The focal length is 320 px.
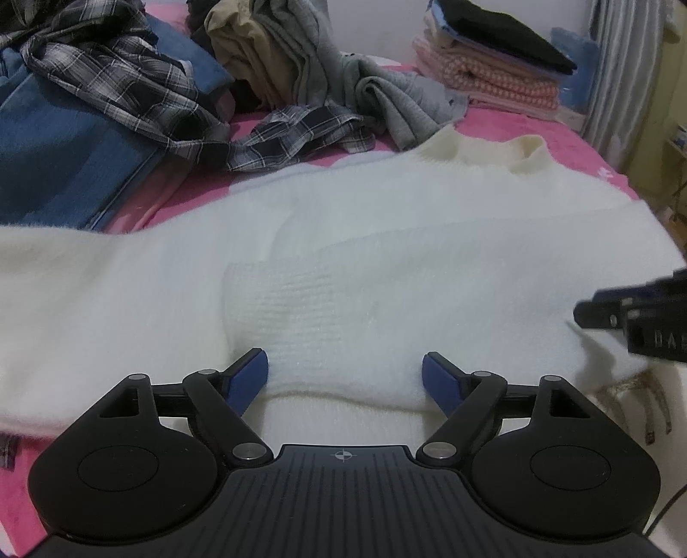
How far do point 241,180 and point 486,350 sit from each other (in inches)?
9.94

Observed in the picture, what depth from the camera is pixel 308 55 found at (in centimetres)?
30.3

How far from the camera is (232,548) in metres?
0.035

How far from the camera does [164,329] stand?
0.545ft

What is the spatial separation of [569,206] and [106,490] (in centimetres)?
34.8

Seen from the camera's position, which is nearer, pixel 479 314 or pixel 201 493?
pixel 201 493

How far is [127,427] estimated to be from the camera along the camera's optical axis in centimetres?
6.0

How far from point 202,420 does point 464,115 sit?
487 millimetres

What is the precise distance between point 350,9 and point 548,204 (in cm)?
134.8

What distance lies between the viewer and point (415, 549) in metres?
0.036

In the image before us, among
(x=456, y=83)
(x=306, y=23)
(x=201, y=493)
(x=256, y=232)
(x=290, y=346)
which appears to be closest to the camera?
(x=201, y=493)

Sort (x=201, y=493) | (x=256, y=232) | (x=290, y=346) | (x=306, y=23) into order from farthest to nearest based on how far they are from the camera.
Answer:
(x=306, y=23) → (x=256, y=232) → (x=290, y=346) → (x=201, y=493)

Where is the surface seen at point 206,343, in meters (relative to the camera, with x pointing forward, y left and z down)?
(0.161, 0.075, 0.033)

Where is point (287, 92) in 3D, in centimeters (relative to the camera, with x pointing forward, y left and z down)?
(35.8, 7.4, -24.4)

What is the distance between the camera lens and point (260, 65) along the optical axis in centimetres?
32.4

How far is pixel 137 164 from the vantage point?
210mm

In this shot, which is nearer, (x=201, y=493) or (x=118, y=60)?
(x=201, y=493)

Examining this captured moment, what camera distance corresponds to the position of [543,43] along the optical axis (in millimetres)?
359

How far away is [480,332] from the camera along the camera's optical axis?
15.9cm

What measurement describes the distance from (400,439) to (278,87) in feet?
1.319

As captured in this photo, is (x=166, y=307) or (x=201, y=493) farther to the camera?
(x=166, y=307)

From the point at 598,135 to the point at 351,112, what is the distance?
1427mm

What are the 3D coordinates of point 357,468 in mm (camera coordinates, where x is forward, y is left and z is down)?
(57, -3, 37)
